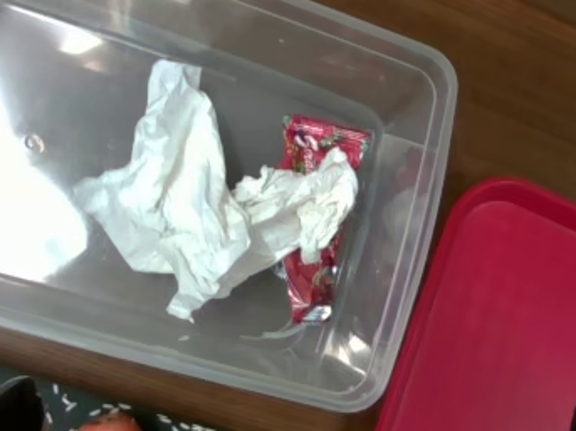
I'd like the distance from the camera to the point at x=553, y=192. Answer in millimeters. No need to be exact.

Around 389 mm.

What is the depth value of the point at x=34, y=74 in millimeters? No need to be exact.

Around 345 mm.

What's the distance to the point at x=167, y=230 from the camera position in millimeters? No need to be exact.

Around 317 mm.

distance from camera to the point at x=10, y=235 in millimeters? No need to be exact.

Around 330 mm.

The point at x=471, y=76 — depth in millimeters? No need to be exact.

Around 394 mm.

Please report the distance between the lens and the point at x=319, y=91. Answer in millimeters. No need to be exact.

Around 362 mm.

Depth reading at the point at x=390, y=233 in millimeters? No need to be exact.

Around 300 mm.

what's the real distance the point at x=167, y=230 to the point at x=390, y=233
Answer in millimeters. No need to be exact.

Around 127 mm.

